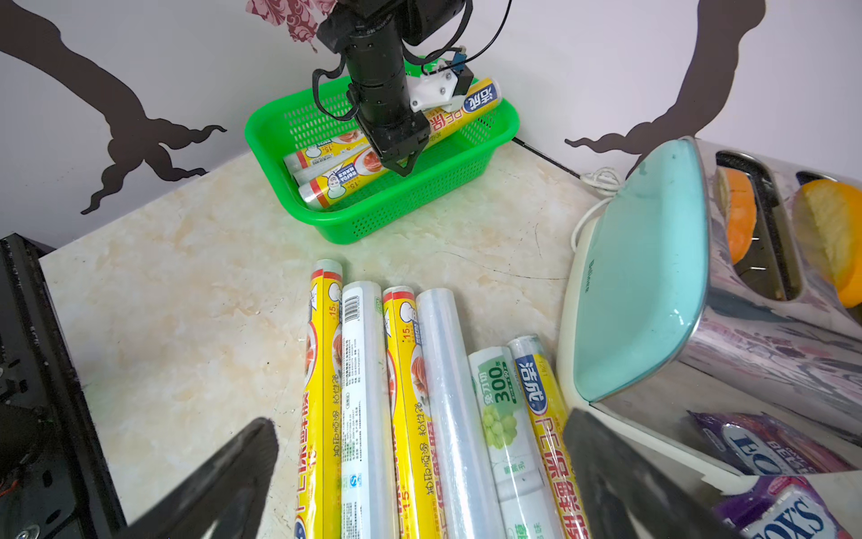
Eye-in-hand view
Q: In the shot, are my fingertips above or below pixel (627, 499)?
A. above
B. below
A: A
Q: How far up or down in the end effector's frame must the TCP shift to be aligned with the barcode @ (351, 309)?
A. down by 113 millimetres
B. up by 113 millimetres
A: A
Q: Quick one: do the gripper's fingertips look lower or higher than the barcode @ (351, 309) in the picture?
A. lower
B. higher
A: A
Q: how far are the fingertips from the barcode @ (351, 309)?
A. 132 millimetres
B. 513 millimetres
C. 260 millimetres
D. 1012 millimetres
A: C
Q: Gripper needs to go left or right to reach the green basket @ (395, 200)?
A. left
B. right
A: A
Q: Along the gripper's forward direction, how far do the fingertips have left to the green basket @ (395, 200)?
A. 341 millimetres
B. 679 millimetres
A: A
